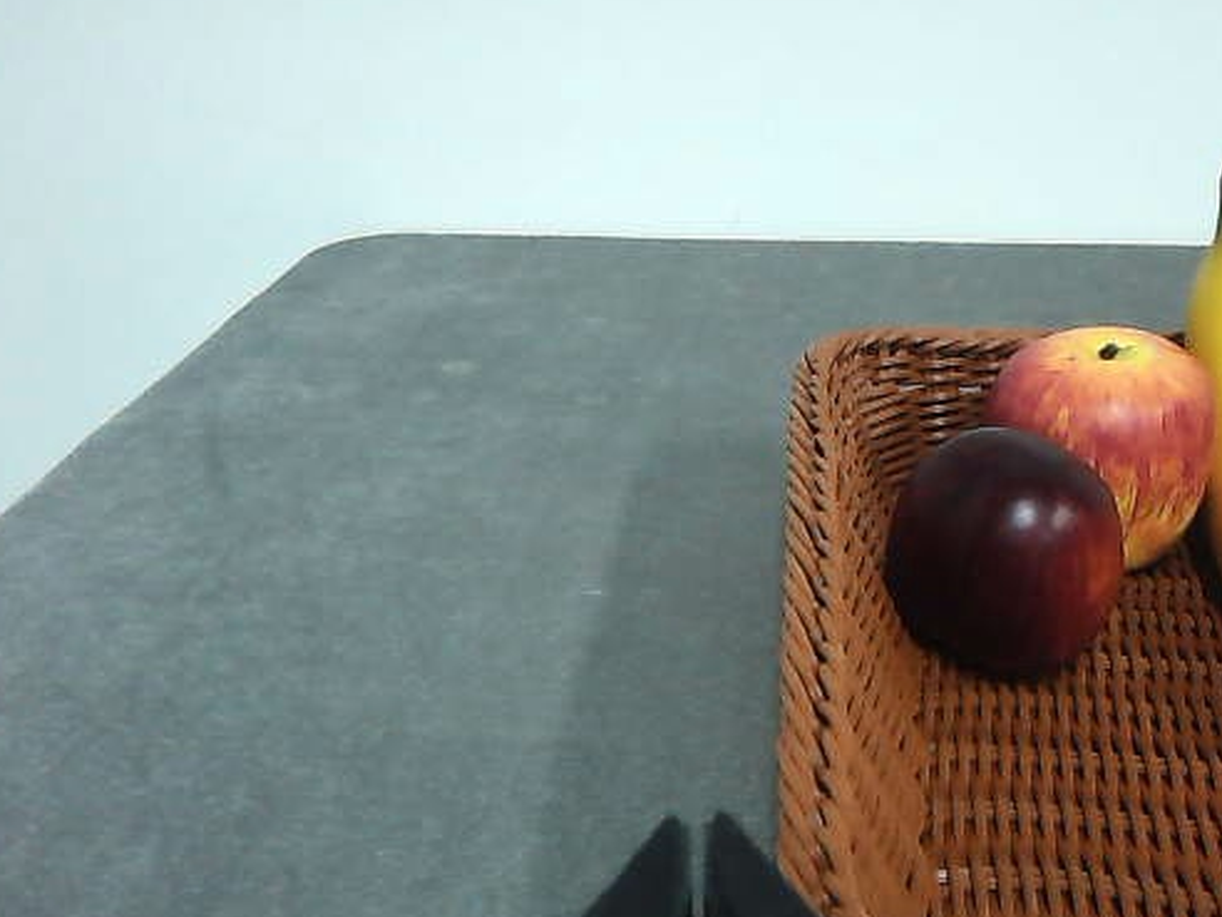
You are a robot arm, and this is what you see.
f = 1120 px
The dark red-purple round fruit measures 62 millimetres across.
The photo places the red apple at 1118,396 at a depth of 326 millimetres.
